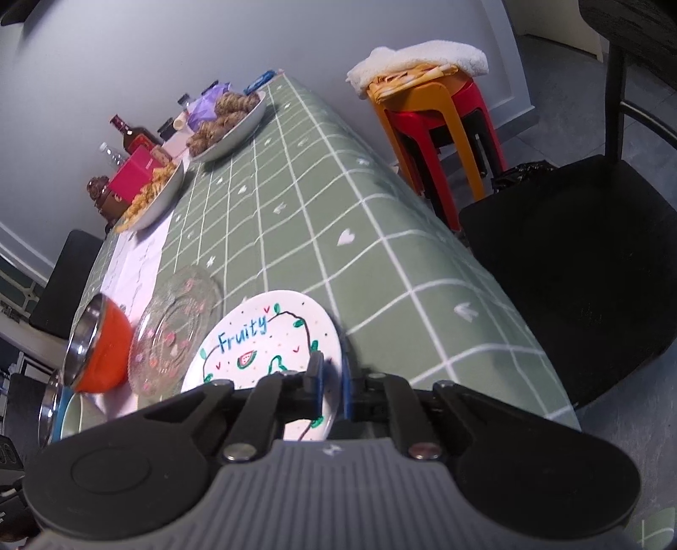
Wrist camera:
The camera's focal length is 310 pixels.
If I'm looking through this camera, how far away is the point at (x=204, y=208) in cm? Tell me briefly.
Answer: Roughly 43.5 cm.
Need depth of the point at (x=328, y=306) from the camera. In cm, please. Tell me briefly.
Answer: Depth: 20.9 cm.
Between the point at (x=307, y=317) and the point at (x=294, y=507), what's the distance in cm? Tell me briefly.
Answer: ~14.8 cm
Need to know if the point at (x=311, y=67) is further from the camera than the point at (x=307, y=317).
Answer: Yes.
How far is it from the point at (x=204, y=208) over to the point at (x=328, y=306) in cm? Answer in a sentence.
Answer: I'd say 32.1 cm.
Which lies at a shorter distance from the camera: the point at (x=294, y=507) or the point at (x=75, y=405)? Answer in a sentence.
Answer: That's the point at (x=294, y=507).
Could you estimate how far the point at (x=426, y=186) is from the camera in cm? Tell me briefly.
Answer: Close to 93.0 cm.
